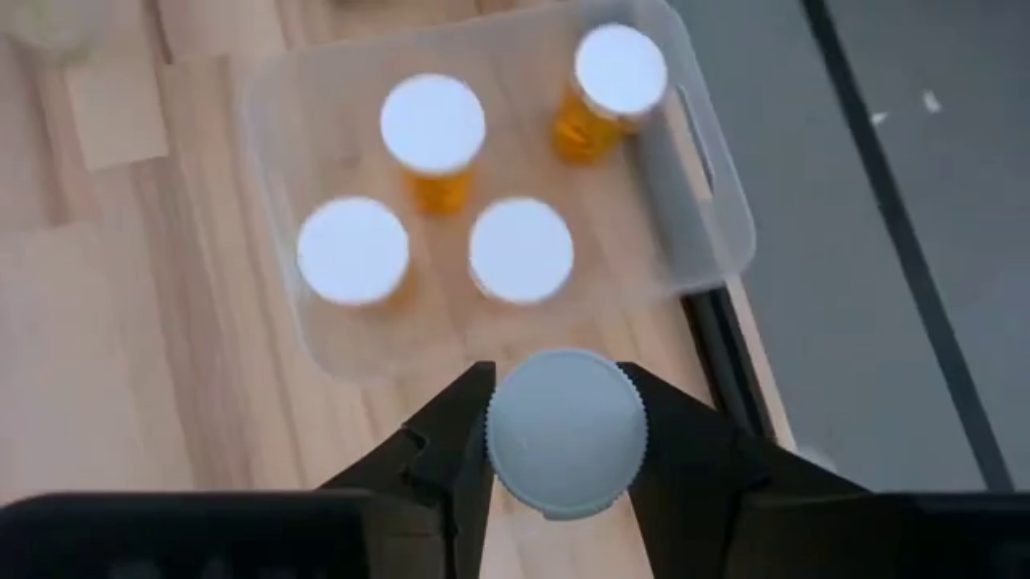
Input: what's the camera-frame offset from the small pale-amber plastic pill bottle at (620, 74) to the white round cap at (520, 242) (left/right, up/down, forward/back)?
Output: Left 47 millimeters, then down 80 millimeters, then back 19 millimeters
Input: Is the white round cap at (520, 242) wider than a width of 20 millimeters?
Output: Yes
